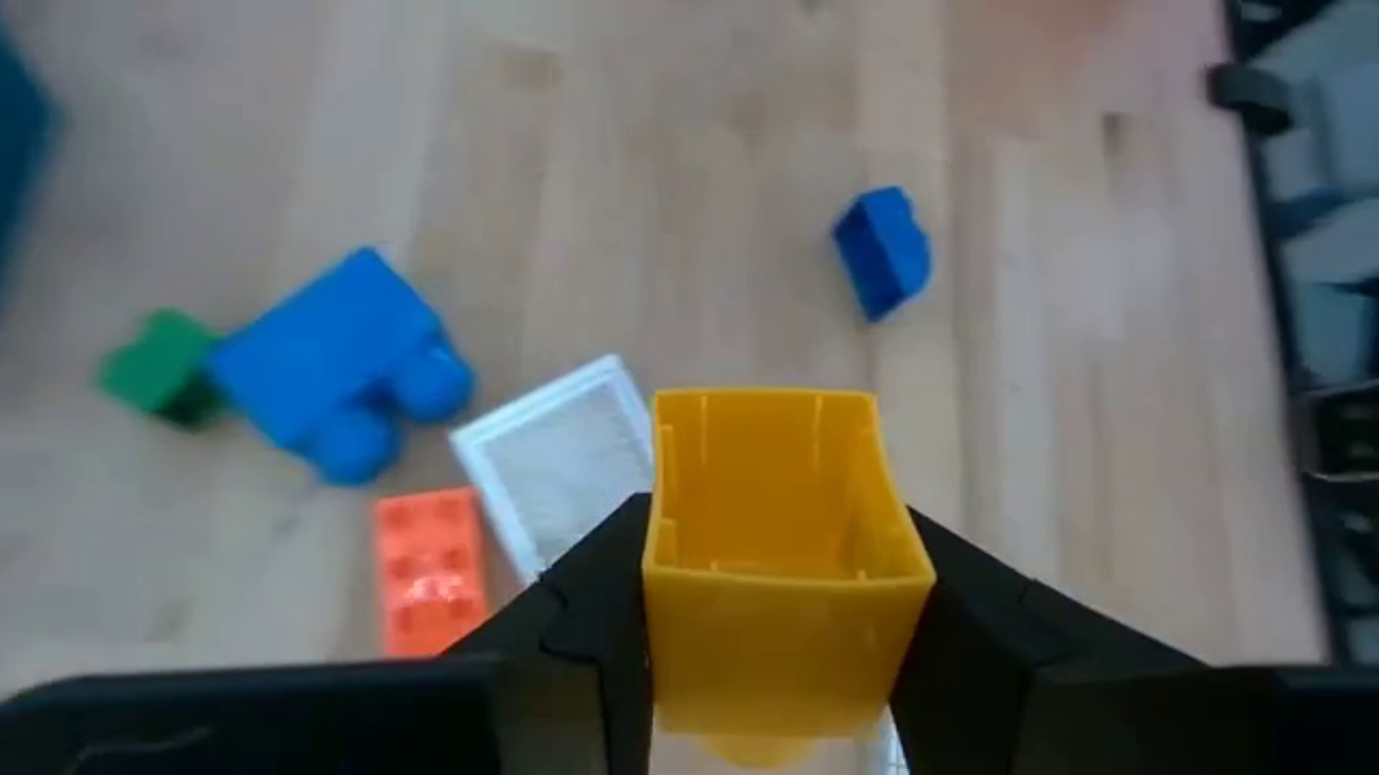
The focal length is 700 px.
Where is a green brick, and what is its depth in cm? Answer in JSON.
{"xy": [156, 379], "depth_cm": 20.8}
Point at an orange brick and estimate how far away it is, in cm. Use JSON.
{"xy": [427, 537], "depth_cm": 22.3}
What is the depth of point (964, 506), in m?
0.29
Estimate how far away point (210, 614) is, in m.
0.22
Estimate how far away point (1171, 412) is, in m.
0.33
